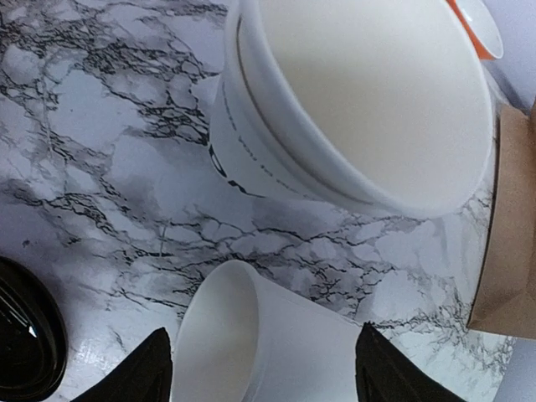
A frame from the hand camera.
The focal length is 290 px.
Forward distance along the gripper's axis, fingertips to the brown paper bag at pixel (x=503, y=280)? Use cm. Tell me briefly.
Answer:
11.1 cm along the approach axis.
how far should the hand go to the side and up or down to be in front of the black lid at pixel (x=32, y=328)
Use cm. Reply in plain English.
Answer:
10.7 cm left and 0.8 cm down in the gripper's own frame.
Do we move right or left to line up with the white cup at pixel (x=307, y=362)? Tell me briefly.
Answer:
Right for the white cup at pixel (x=307, y=362).
to reach the brown paper bag do the jaws go right?
Answer:
Yes
